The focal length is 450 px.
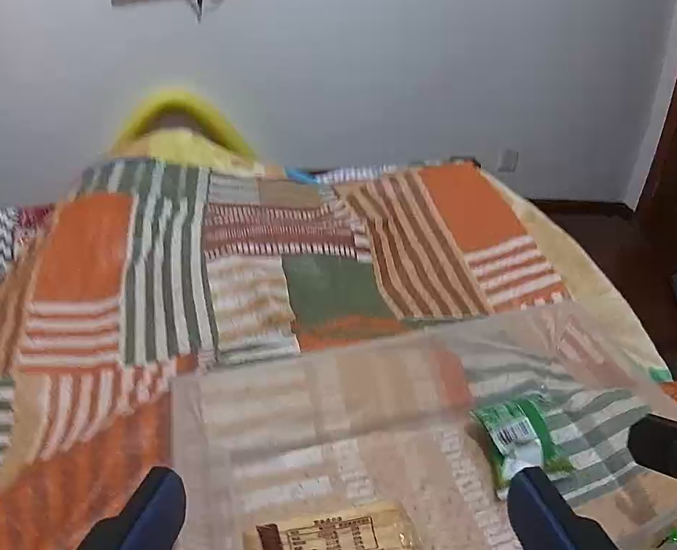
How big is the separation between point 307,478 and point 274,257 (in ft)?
0.93

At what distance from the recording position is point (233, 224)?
1.739ft

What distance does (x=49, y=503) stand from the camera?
213 millimetres

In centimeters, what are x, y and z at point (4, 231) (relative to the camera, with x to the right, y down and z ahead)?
(-64.1, -11.4, 69.0)

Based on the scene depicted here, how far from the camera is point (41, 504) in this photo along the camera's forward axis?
212 mm

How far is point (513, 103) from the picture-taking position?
5.186 feet

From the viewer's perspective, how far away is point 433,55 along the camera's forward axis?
4.605 ft

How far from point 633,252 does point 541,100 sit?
2.660 ft

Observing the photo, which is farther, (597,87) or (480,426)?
(597,87)

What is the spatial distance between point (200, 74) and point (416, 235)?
3.351ft

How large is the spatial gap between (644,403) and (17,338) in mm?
593

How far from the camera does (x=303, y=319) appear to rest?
43.3 centimetres

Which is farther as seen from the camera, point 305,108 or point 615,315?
point 305,108

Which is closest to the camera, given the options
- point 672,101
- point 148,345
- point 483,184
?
point 148,345

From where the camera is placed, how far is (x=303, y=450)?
0.866 feet

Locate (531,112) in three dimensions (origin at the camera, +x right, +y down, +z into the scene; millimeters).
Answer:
(762, -684, 1620)

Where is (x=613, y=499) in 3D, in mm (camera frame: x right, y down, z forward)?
(170, 130, 211)

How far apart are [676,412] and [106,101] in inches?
58.89

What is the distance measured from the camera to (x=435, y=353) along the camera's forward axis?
0.34 metres

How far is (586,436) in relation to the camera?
10.07 inches

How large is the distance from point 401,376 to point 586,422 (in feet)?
0.46

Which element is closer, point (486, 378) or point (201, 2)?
point (486, 378)

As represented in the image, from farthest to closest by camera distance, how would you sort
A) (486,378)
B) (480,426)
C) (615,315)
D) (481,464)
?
(615,315) → (486,378) → (480,426) → (481,464)
